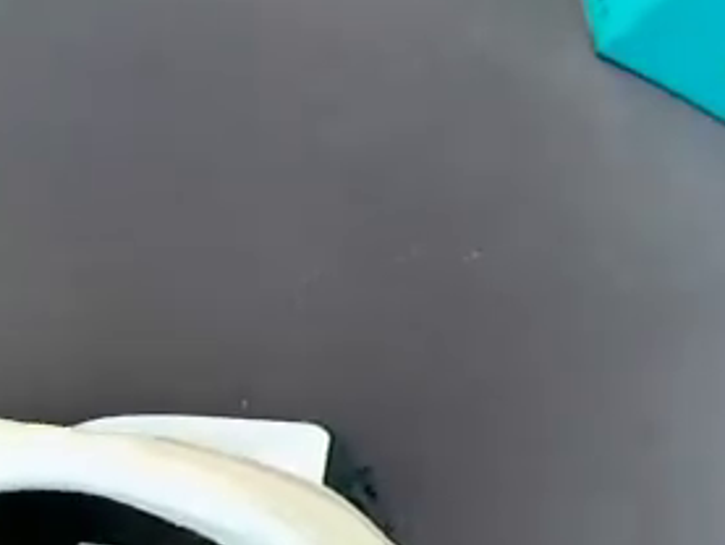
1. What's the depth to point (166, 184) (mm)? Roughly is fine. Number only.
189
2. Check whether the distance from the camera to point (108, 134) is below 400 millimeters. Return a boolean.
true
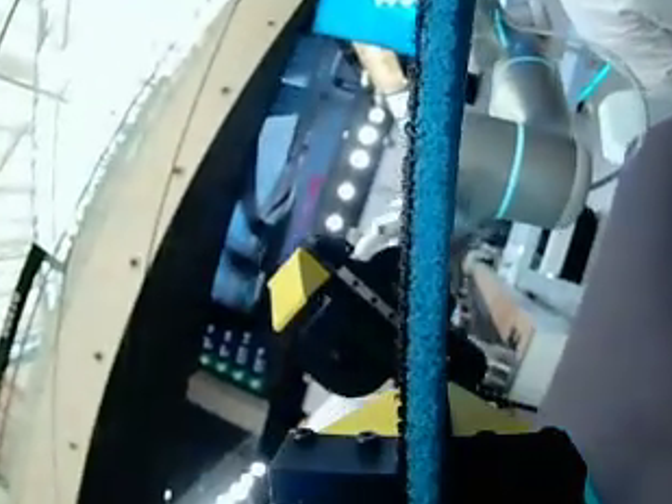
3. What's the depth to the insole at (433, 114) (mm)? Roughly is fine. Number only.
59
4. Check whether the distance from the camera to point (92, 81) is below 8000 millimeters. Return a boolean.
true
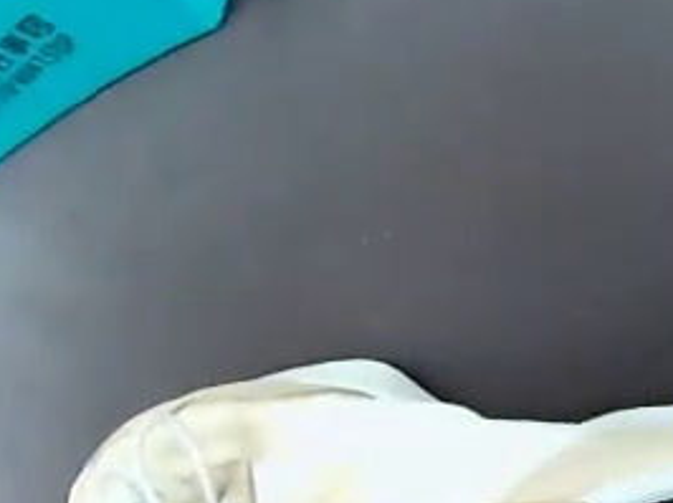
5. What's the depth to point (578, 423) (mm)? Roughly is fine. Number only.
155
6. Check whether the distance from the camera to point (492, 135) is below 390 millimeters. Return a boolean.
true
